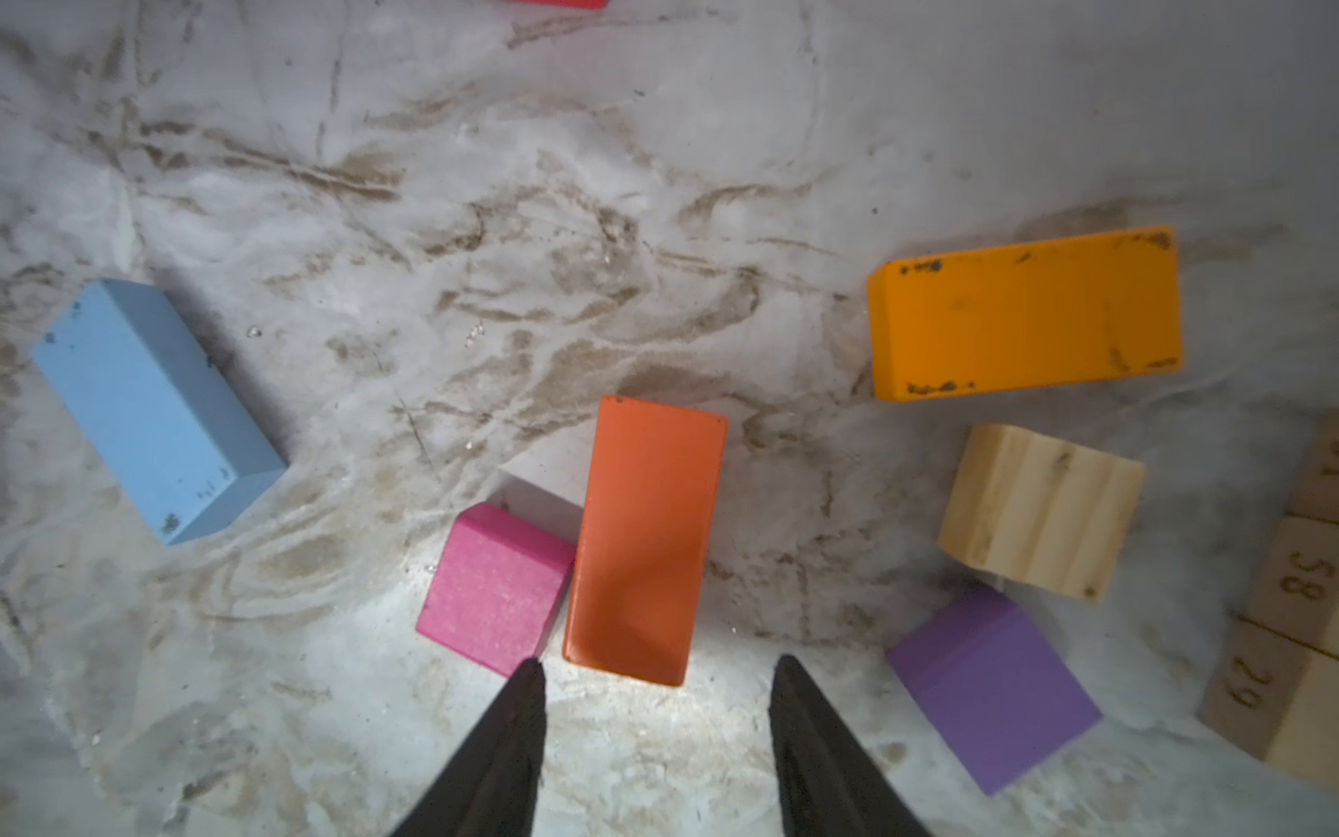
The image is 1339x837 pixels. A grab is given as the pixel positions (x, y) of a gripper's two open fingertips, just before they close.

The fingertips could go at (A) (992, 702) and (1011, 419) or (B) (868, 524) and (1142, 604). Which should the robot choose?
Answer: B

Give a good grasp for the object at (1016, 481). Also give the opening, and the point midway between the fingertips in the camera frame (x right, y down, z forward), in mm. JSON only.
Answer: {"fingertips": [[909, 467], [1133, 541]], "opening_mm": 52, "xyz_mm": [85, 20, 111]}

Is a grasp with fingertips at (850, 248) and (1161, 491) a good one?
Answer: No

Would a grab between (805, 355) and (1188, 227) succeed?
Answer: Yes

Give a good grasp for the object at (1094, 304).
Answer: [[830, 248], [1186, 374]]

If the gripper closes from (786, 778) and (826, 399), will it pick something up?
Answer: No

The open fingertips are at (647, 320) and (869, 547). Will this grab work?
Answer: No

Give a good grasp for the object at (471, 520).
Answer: [[518, 460], [722, 687]]

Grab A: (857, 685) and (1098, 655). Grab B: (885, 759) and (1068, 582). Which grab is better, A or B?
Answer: A

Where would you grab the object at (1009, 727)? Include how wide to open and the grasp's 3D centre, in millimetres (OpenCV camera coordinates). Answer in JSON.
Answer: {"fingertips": [[849, 654], [1106, 692]], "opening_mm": 59, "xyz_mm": [76, 58, 113]}

